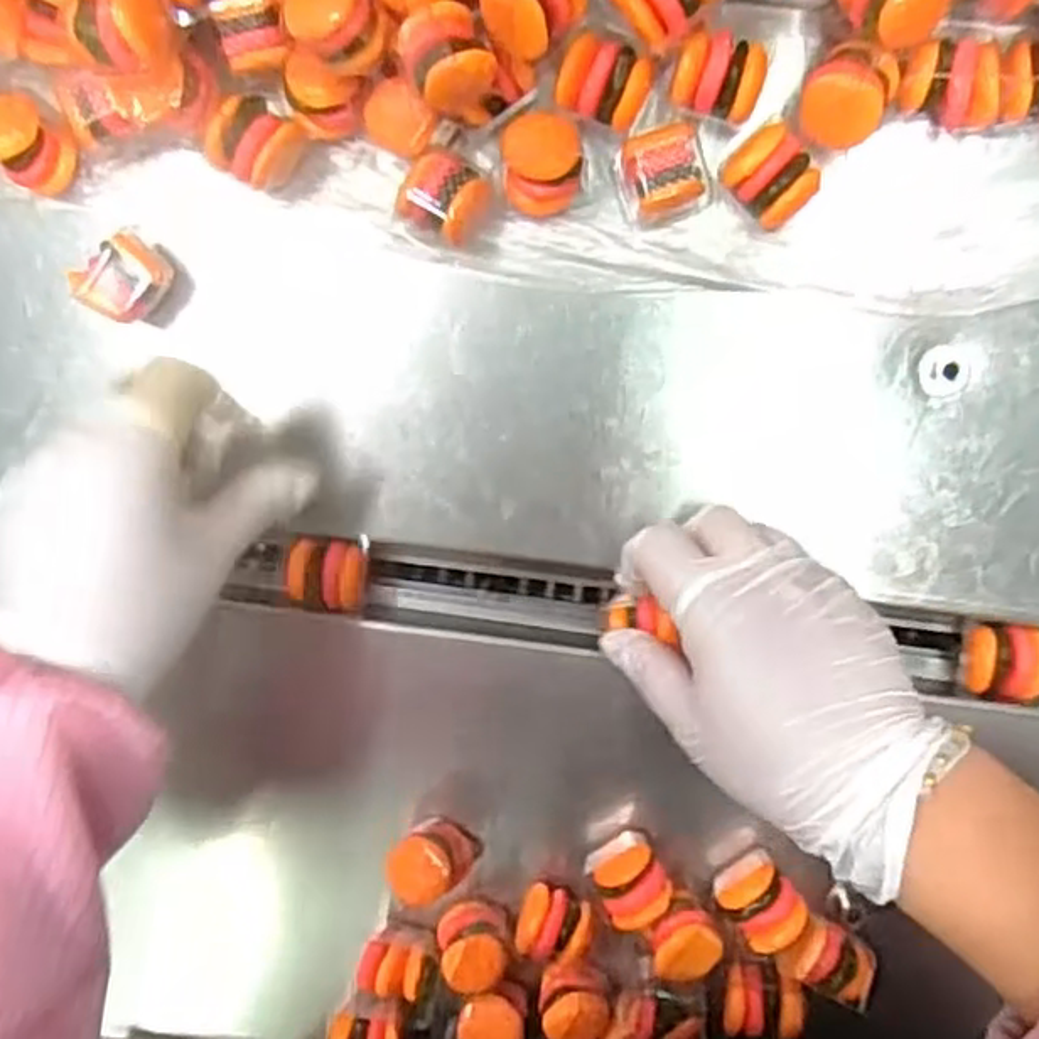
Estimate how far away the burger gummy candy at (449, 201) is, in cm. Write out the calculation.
Endpoints: (405, 174), (483, 217)
True span ≈ 3.5 cm
Span in pixels = √((483 − 405)² + (217 − 174)²) = 89 px
Focal length ≈ 1020 px
Depth = focal length × true span / span in pixels = 1020 × 3.5 / 89 = 40.1 cm
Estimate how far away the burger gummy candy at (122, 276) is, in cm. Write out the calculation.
Endpoints: (91, 255), (160, 306)
True span ≈ 3.5 cm
Span in pixels = √((160 − 91)² + (306 − 255)²) = 86 px
Depth = focal length × true span / span in pixels = 1020 × 3.5 / 86 = 41.5 cm
